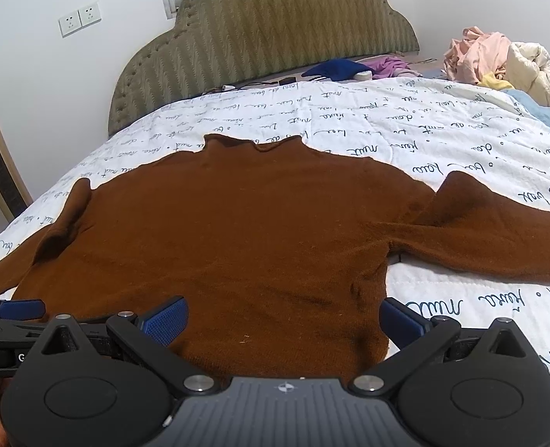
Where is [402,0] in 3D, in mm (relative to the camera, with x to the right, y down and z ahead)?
(898, -1629, 1472)

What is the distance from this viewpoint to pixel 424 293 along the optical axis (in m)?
0.186

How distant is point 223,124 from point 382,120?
29.8 centimetres

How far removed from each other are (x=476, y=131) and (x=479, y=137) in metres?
0.035

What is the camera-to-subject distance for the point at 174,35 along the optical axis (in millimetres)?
950

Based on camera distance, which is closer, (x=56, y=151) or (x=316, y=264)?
(x=316, y=264)

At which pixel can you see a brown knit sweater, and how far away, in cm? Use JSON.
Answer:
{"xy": [234, 235], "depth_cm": 26.6}

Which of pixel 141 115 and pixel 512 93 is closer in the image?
pixel 512 93

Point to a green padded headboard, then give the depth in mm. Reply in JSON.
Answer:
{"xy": [265, 41], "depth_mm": 1165}

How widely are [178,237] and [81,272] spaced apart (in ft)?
0.399

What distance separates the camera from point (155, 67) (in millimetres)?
970

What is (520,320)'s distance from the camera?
14.2cm

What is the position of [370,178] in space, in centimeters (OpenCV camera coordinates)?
(10.5, -5.0, 30.5)

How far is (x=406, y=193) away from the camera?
268 mm

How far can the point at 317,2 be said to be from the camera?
3.889 feet

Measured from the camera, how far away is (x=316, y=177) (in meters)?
0.327

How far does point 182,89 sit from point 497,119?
1113mm

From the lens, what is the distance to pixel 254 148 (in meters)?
0.421

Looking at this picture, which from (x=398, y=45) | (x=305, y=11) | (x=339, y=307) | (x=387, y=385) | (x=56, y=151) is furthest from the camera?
(x=398, y=45)
